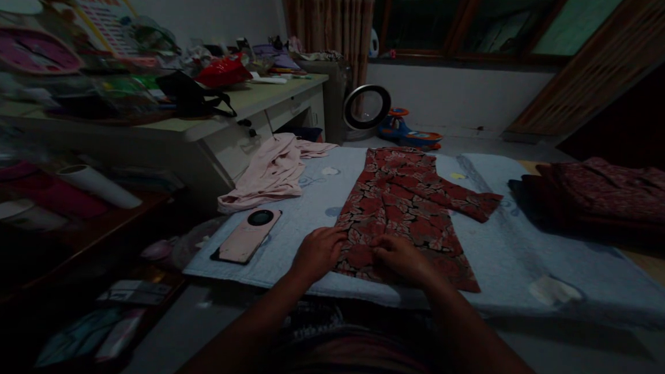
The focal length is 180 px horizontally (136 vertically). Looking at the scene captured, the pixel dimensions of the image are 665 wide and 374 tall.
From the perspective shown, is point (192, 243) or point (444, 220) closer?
point (444, 220)

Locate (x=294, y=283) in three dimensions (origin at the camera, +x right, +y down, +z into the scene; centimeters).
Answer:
(-5.9, 20.6, 30.1)

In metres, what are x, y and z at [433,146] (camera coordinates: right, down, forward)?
(1.029, -0.544, 1.725)

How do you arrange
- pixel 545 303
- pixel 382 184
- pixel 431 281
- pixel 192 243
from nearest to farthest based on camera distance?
1. pixel 431 281
2. pixel 545 303
3. pixel 382 184
4. pixel 192 243

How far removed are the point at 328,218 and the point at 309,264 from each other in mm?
170

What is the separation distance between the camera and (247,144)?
0.58 m

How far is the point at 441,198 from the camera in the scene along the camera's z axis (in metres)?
0.50

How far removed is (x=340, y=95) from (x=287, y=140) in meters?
0.99

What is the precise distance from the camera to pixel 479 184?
55.2 cm

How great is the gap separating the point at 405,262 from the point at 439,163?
1.973 feet

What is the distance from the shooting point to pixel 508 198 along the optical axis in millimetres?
479

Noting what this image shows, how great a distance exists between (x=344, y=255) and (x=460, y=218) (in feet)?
1.10

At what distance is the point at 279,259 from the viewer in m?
0.38

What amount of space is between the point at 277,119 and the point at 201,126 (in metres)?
0.41

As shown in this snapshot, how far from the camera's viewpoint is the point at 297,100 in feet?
2.75

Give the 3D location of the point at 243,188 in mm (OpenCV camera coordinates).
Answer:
(-256, 6, 546)

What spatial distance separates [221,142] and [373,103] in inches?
61.34

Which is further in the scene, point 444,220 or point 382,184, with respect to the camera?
point 382,184

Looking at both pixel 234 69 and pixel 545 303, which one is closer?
pixel 545 303

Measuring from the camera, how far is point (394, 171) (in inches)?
24.66

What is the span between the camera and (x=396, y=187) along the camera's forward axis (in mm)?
544

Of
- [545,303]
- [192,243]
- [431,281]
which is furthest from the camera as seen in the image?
[192,243]

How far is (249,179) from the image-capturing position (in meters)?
0.57
